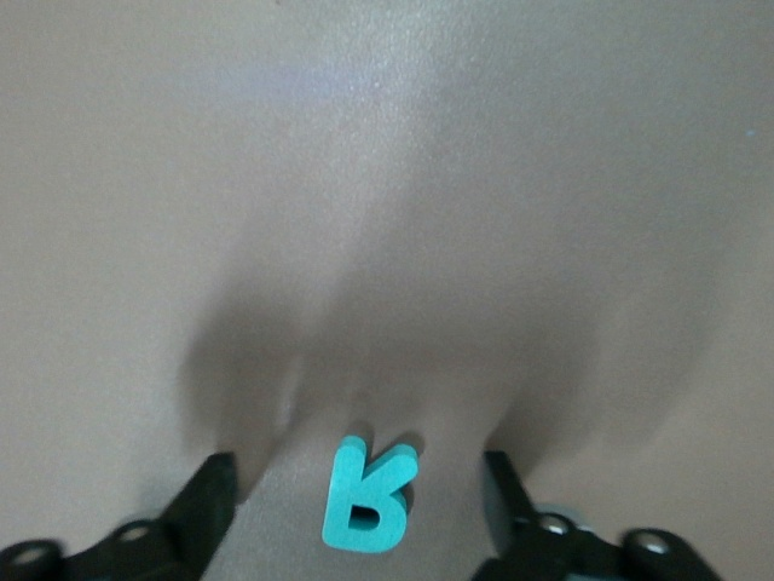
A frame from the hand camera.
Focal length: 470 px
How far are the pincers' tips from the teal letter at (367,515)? ~1.9 cm
